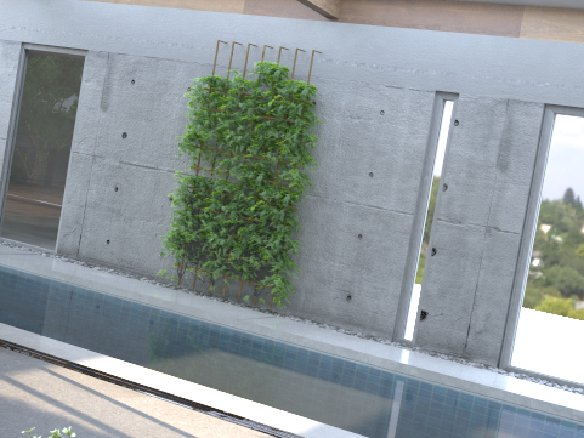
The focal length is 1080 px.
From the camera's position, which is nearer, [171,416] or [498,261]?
[171,416]

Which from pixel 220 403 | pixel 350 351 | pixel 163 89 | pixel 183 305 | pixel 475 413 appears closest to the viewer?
pixel 220 403

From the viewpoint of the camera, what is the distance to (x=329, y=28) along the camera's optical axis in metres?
11.1

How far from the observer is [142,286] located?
11.4 metres

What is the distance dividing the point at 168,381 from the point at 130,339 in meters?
1.67

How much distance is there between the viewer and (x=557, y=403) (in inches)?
344

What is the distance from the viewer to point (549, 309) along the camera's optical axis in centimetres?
982

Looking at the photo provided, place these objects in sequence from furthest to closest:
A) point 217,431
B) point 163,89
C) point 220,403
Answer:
point 163,89 → point 220,403 → point 217,431

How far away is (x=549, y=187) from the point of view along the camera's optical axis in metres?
9.87

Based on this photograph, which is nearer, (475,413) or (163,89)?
(475,413)

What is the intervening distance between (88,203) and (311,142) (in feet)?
10.6

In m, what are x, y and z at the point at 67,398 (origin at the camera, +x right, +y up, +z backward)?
(-1.32, -1.06, -6.31)

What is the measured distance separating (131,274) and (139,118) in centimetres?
179

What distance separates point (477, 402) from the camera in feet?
28.3

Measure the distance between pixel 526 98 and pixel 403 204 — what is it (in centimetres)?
156

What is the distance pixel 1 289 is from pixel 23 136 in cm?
360

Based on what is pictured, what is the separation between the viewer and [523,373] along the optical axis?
9.88m

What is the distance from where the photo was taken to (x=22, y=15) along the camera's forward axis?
13.3 metres

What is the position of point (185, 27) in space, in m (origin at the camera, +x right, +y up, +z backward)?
(-1.19, 2.14, -12.01)

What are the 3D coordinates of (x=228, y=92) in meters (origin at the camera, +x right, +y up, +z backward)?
(-0.67, 1.34, -11.42)

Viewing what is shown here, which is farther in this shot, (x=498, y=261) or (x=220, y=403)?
(x=498, y=261)

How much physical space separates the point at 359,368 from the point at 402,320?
4.64 ft

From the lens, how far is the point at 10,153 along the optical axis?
44.1 feet
